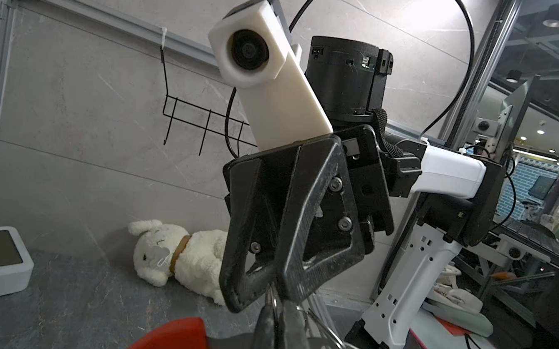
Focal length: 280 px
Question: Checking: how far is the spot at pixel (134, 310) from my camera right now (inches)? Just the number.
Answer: 21.5

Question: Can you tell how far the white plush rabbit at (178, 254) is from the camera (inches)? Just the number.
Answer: 24.7

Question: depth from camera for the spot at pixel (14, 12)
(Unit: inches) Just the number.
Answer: 20.5

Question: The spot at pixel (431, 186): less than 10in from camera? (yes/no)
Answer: No

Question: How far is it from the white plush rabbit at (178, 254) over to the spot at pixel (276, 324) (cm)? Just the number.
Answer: 59.7

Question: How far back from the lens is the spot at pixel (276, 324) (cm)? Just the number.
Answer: 8.7

